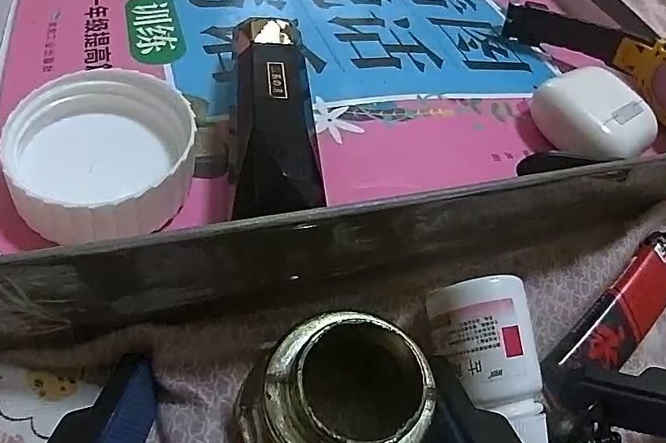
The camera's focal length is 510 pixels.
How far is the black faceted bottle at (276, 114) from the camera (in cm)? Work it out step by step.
Physical size: about 2.0 cm
Opposite edges: (232, 120), (312, 110)
Size in pixels = sqrt((312 - 232)^2 + (120 - 110)^2) = 81 px
Distance from the camera = focal length * physical size / size in pixels = 510 * 2.0 / 81 = 12.6 cm
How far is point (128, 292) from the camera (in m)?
0.096
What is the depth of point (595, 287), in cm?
14.4
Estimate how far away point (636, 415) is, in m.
0.106
